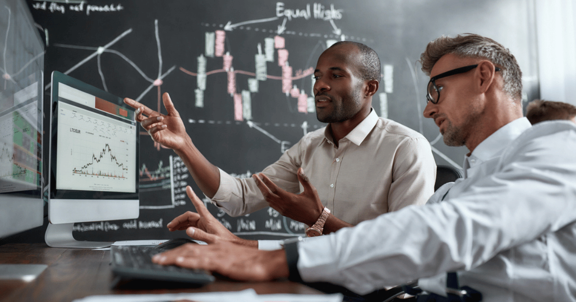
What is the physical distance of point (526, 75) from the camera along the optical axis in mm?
2803

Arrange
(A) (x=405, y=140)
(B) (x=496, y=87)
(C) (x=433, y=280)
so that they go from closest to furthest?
(C) (x=433, y=280)
(B) (x=496, y=87)
(A) (x=405, y=140)

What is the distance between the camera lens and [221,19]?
230cm

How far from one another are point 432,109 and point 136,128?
43.8 inches

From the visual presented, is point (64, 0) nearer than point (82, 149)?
No

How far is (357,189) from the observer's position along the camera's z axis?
1.60 m

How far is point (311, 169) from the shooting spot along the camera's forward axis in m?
1.80

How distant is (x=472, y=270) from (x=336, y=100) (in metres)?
1.10

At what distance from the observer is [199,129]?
2205 millimetres

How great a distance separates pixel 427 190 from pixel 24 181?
4.51 feet

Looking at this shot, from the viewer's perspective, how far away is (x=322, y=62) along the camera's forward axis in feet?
5.99

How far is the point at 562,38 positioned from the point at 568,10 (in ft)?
0.68

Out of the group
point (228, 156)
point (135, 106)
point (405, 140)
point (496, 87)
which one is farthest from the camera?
point (228, 156)

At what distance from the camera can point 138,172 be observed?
1.50 meters

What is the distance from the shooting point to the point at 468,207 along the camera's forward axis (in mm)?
618

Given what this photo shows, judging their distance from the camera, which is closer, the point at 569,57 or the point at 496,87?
the point at 496,87

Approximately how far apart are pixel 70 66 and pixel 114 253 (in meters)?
1.80

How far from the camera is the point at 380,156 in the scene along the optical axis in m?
1.60

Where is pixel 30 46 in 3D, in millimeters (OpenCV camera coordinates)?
(-786, -320, 1123)

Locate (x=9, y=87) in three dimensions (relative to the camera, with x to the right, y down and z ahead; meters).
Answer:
(-0.70, -0.16, 0.92)

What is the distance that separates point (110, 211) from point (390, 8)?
7.36ft

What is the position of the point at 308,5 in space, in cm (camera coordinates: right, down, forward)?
(14, -97, 247)

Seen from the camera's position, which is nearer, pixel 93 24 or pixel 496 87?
pixel 496 87
